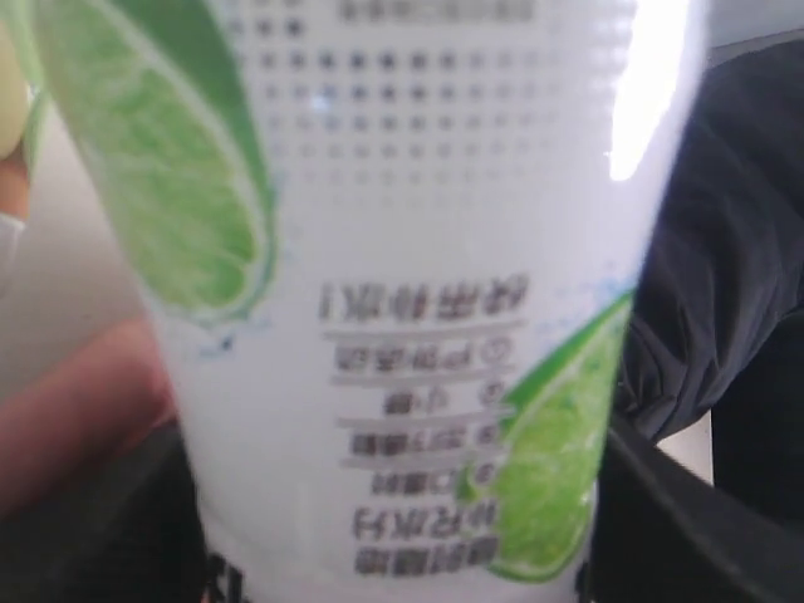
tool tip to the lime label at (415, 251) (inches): 2.9
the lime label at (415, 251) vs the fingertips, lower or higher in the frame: higher
